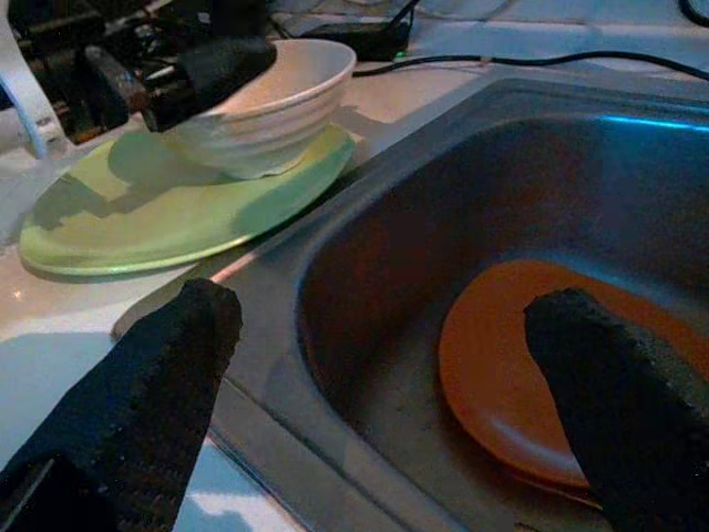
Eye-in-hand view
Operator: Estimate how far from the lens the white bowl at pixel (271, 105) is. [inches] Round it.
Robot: approximately 10 inches
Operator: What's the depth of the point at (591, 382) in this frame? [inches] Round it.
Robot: approximately 3 inches
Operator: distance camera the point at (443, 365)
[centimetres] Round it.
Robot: approximately 37 centimetres
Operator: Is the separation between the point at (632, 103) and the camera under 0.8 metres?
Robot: yes
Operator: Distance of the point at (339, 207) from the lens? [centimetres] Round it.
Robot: approximately 29 centimetres
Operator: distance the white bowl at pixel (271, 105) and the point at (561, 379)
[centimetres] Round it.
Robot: approximately 22 centimetres
